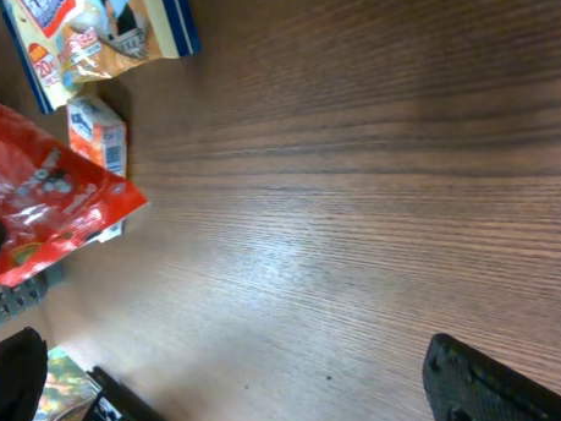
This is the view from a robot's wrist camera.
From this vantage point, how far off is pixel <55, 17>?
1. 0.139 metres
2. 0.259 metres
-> 2.
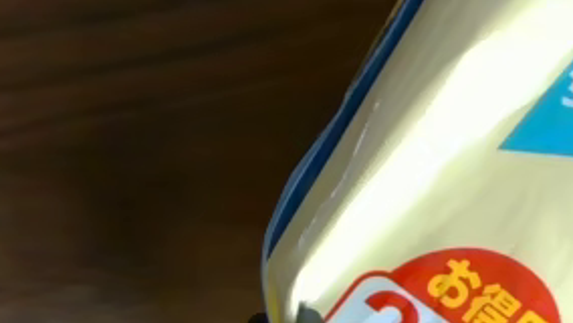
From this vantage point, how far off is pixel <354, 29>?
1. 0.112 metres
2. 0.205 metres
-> 1.
